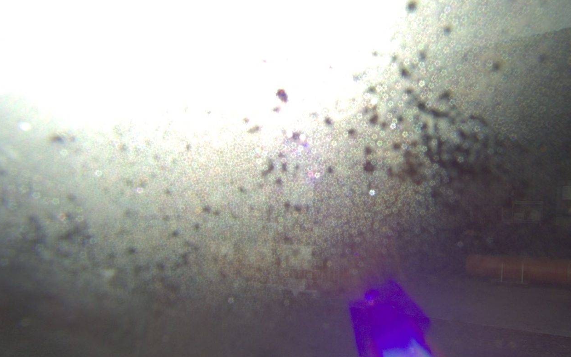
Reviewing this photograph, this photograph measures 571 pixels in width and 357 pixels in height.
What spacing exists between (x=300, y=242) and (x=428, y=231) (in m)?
4.41

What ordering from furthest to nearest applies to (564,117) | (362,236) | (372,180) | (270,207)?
(372,180) > (564,117) > (362,236) > (270,207)

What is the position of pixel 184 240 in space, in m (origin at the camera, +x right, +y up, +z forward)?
(-2.79, -1.66, 12.71)

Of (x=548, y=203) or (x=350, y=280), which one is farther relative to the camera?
(x=548, y=203)

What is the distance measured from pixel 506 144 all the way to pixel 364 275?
10.3 meters

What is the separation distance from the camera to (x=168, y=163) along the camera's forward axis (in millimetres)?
12725

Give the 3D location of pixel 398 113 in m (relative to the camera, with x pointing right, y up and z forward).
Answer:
(3.78, 2.08, 14.66)

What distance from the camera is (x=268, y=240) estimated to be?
32.8 ft

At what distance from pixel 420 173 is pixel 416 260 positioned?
11000 millimetres

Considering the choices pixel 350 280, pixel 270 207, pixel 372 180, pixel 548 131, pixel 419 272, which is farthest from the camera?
pixel 372 180

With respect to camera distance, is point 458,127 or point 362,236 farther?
point 458,127

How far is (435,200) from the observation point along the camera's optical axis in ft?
69.4

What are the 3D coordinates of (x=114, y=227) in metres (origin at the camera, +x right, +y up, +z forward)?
(-4.95, -1.39, 13.60)

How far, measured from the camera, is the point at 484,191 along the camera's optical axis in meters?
19.6

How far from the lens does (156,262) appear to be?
364 inches

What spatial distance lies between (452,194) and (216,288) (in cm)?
1486

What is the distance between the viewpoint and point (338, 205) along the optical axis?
29.8 feet

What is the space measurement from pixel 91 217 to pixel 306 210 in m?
9.52

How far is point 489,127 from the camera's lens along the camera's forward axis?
15011 millimetres

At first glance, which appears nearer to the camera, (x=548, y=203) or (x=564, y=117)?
(x=564, y=117)

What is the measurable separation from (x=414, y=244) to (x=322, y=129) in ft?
23.3

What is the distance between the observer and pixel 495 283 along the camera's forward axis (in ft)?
31.2

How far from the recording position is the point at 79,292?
29.7 ft
